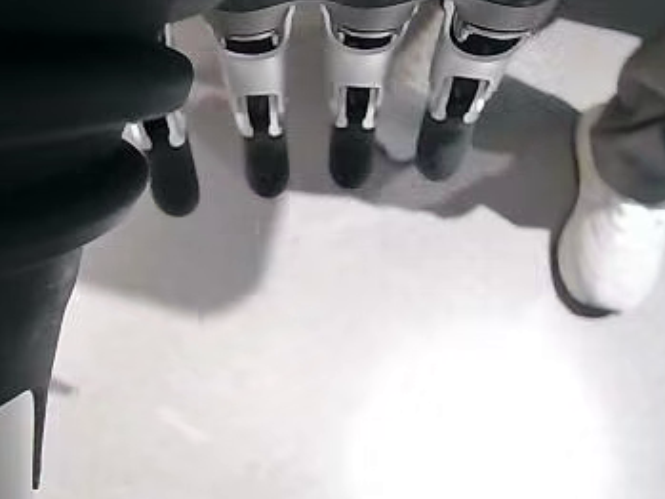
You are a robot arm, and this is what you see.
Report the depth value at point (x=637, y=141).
22.6 in or so.
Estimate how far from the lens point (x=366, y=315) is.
About 25.2 in from the camera.
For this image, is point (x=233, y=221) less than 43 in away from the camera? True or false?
True.
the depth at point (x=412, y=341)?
It's roughly 24.9 in from the lens.
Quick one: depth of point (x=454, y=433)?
Somewhere near 23.6 in.
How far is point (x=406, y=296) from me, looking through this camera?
I'd say 25.6 in.
